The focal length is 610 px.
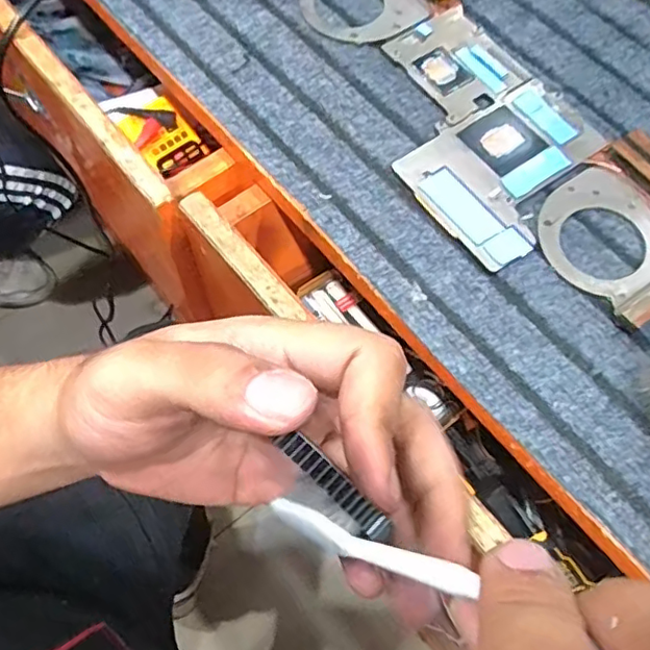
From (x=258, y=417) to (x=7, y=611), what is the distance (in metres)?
0.266

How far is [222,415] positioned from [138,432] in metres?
0.044

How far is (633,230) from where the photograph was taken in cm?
37.7

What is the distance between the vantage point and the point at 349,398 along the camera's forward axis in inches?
6.75

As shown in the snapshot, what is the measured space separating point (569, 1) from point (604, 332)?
26.4 cm

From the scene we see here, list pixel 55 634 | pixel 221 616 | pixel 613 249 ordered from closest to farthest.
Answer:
pixel 55 634 < pixel 613 249 < pixel 221 616

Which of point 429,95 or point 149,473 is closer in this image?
point 149,473

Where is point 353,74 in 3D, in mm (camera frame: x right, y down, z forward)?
(19, -170, 429)

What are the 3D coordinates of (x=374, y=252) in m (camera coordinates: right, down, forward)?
(0.029, -0.042, 0.367)

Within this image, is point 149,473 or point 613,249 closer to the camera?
point 149,473

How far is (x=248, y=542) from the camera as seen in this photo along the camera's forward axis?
3.307ft

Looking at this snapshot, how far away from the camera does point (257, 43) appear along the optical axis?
0.442m

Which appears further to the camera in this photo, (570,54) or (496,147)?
(570,54)

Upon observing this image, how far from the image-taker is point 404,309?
35.1 cm

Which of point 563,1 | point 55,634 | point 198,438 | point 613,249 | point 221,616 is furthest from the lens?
point 221,616

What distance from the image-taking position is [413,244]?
37.1cm

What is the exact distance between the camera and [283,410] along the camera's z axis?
0.146m

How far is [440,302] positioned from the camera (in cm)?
35.3

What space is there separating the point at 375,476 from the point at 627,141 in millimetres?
331

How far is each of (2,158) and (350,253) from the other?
0.537 metres

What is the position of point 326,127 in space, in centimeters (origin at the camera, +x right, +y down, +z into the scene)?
(0.0, -12.8, 40.8)

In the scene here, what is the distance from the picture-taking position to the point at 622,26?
0.454 meters

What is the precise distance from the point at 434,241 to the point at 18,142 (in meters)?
0.556
